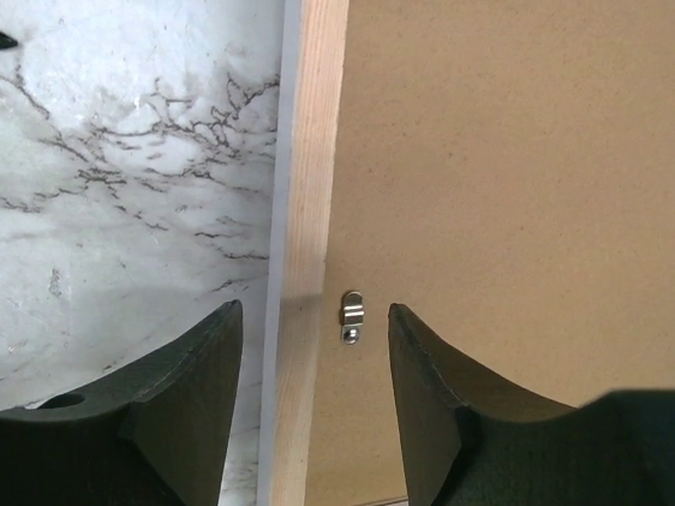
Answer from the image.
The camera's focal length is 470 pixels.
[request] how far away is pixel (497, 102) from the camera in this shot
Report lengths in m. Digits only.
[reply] 0.176
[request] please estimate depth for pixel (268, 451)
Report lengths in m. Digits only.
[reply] 0.183
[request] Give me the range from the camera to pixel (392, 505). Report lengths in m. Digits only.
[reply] 0.215
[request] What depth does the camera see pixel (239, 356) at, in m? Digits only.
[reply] 0.141
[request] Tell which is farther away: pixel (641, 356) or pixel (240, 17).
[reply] pixel (641, 356)
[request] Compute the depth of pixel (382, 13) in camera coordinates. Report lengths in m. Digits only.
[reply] 0.153
